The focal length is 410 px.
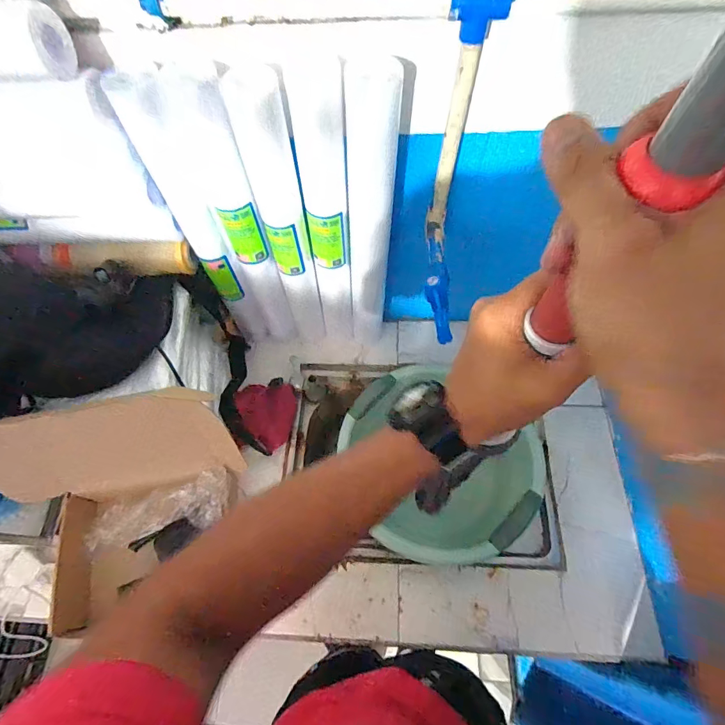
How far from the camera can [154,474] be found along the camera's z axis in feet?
2.244

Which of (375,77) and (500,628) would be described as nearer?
(375,77)

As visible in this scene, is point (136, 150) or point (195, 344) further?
point (195, 344)

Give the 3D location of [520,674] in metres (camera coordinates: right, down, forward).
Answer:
(0.474, 0.939, 1.209)

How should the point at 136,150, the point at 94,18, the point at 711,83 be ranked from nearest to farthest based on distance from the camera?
1. the point at 711,83
2. the point at 94,18
3. the point at 136,150

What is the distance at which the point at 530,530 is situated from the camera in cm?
67.8

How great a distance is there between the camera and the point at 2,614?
655 mm

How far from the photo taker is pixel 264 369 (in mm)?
792

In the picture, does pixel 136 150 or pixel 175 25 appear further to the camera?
pixel 136 150

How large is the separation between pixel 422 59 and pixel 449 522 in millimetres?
652

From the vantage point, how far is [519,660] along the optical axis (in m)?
1.221

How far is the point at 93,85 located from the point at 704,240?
1.802 ft

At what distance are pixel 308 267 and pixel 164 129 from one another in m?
0.272

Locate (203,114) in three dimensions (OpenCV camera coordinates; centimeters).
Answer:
(-18.0, -27.9, 45.9)

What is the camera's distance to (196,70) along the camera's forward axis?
16.81 inches

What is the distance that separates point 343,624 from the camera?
63.5 centimetres

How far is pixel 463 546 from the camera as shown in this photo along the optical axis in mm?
674

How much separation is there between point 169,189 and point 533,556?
0.786 m

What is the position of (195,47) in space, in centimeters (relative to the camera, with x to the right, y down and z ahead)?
(-17.8, -33.4, 43.4)

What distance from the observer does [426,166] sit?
549 mm

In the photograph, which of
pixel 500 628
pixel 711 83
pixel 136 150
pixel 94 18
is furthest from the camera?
pixel 500 628

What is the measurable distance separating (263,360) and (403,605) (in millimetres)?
496

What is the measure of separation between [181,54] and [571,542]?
2.826 feet
